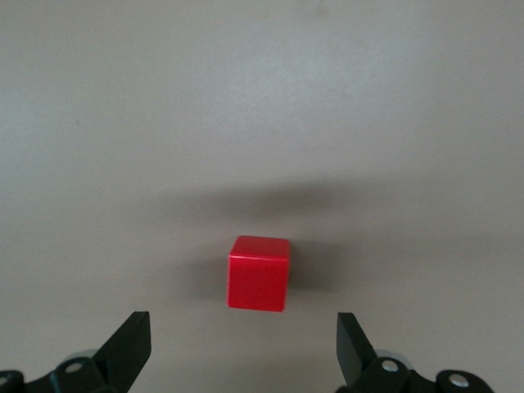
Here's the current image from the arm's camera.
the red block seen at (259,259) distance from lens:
25.1 cm.
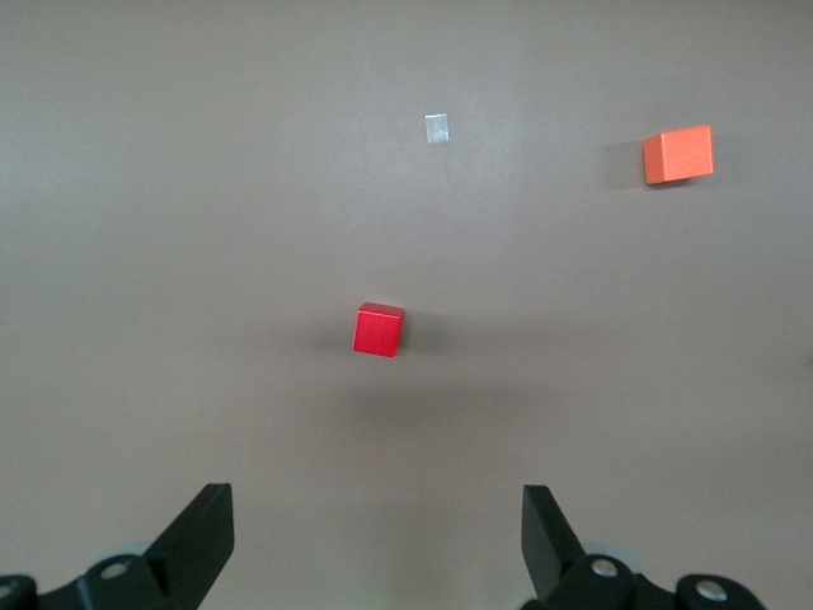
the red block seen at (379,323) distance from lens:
54.3 cm.
